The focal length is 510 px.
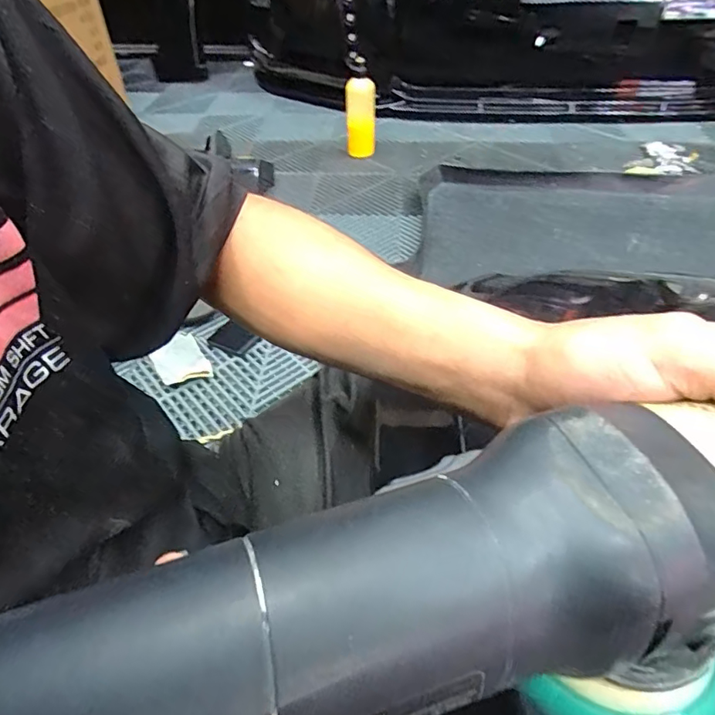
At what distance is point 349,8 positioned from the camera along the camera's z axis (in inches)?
53.43

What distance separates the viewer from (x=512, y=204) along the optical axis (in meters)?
1.067

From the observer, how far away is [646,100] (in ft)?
4.429

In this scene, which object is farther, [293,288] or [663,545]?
[293,288]

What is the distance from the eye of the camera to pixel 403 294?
0.262 meters

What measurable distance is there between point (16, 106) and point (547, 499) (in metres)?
0.247

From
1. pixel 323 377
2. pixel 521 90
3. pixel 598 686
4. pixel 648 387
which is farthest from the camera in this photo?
pixel 521 90

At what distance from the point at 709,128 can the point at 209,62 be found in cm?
153.7

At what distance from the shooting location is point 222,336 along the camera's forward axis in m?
0.789

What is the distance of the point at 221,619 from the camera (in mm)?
133

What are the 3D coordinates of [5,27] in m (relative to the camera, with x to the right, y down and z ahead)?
(-0.142, -0.133, 0.208)

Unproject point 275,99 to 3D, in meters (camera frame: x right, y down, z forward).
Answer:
(-0.263, -0.824, 1.646)

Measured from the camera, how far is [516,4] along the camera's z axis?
4.623ft

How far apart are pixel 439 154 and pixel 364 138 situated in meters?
0.206

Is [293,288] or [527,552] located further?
[293,288]

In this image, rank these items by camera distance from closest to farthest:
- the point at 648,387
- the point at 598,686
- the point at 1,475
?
1. the point at 648,387
2. the point at 598,686
3. the point at 1,475

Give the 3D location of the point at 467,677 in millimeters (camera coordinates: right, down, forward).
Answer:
(27, 79, 128)

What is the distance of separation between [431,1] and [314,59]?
35.4 cm

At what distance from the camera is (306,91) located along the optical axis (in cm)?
156.9

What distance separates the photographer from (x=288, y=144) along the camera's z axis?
1.416 meters

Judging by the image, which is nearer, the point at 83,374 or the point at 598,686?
the point at 598,686

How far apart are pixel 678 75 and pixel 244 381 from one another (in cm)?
160.8

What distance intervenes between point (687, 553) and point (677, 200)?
45.83 inches
